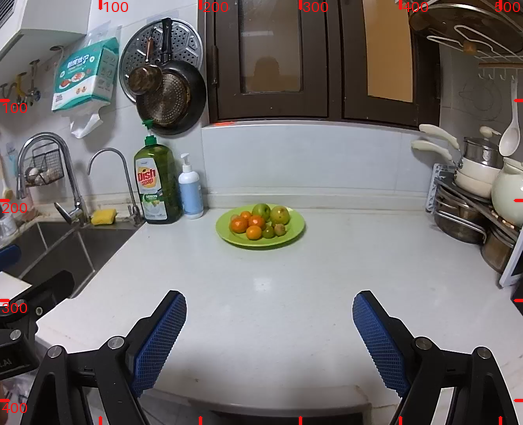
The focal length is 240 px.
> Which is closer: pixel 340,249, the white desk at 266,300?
Going with the white desk at 266,300.
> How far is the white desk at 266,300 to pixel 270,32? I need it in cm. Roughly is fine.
Around 73 cm, point to point.
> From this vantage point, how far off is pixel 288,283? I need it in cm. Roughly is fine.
Roughly 42 cm.
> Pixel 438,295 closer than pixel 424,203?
Yep
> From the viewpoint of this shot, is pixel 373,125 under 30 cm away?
Nope
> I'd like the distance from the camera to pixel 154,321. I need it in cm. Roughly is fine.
8 cm.
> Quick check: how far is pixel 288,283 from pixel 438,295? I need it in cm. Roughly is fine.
They're about 30 cm apart.
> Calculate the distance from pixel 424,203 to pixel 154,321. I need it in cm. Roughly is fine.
About 82 cm.
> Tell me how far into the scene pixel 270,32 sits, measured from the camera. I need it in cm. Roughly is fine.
About 59 cm.
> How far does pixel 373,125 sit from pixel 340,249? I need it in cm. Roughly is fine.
The distance is about 39 cm.
